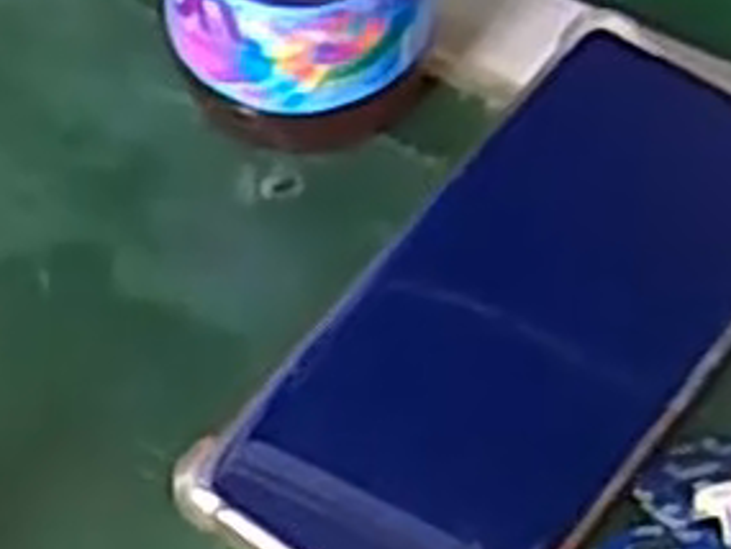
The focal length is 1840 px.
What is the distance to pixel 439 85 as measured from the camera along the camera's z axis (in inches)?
18.43

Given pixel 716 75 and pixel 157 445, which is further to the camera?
pixel 716 75

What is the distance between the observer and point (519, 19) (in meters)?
0.48

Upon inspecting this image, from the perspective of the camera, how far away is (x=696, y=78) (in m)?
0.46

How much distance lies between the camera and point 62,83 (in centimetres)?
46.7

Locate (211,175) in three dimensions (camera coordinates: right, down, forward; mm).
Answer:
(-38, -24, 454)

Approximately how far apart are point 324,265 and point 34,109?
8.7cm

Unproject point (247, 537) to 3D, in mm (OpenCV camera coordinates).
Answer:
(-25, 56, 392)

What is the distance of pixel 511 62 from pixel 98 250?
0.11 m

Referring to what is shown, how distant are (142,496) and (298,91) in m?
0.10

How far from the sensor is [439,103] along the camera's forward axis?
0.46m

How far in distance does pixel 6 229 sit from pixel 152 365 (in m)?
0.05

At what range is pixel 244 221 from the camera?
447mm

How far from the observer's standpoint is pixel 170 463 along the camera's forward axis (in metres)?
0.40

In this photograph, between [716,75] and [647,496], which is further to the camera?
[716,75]

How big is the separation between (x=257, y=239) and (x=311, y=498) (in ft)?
0.24

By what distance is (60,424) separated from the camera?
0.41m

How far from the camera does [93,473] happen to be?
1.328 ft

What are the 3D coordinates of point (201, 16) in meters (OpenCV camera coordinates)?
(-0.037, -0.059, 0.418)

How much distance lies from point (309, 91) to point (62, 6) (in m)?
0.09
